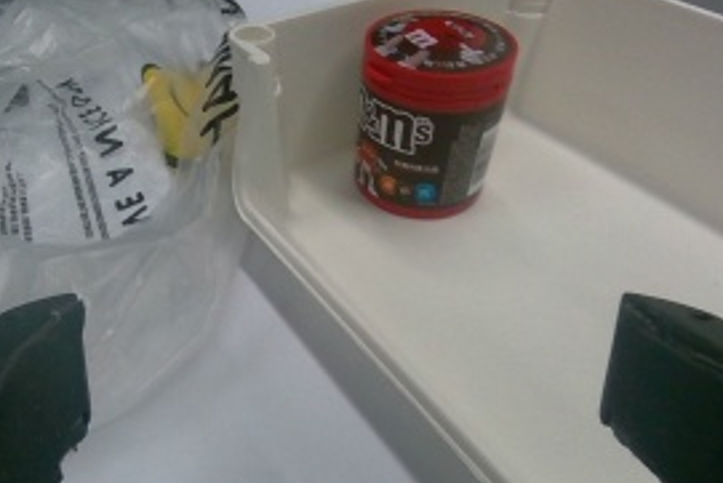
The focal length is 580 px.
**Width across the can at column 430, row 113, please. I need it in meters. No need to be exact. Format: JSON**
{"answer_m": 0.06}

**Checking: how far is the tray at column 665, row 137 from the can at column 430, row 113? I need it in meters. No need to be exact. Format: JSON**
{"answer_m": 0.14}

**How long is the can at column 430, row 113 physically? I need it in meters. No need to be exact. Format: JSON**
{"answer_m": 0.09}

